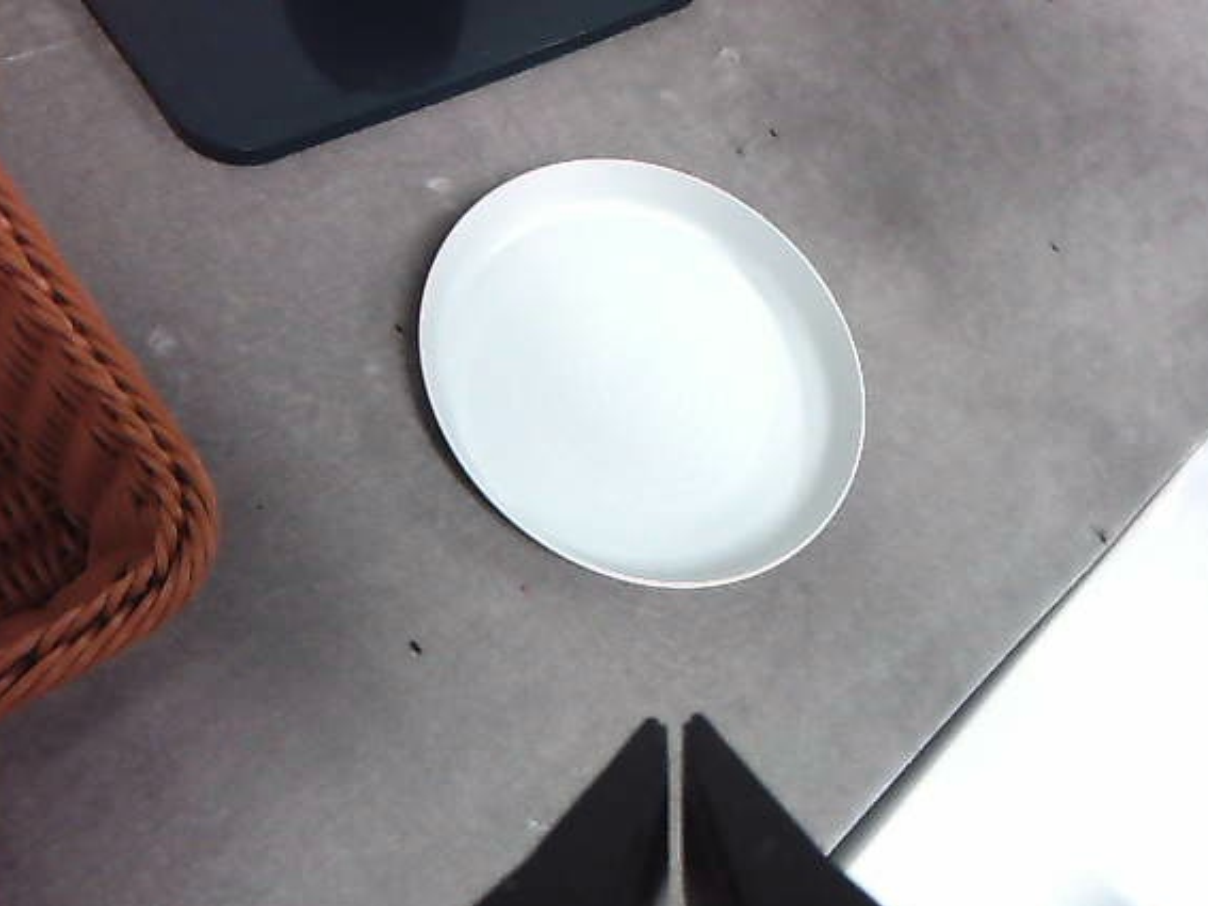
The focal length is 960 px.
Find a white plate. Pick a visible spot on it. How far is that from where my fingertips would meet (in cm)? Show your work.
Where the fingertips would meet: pixel (684, 745), depth ≈ 12.3 cm
White plate: pixel (642, 369), depth ≈ 39.9 cm
Forward = object depth - fingertip depth = 39.9 - 12.3 = 27.6 cm
Right of the fingertips ≈ -1.5 cm
Down from the fingertips ≈ -8.9 cm
Total distance = √(forward² + right² + down²) = √(27.6² + (-1.5)² + (-8.9)²) = 29.0 cm
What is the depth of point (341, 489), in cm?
34.3
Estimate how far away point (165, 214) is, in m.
0.351
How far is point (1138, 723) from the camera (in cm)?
43.8
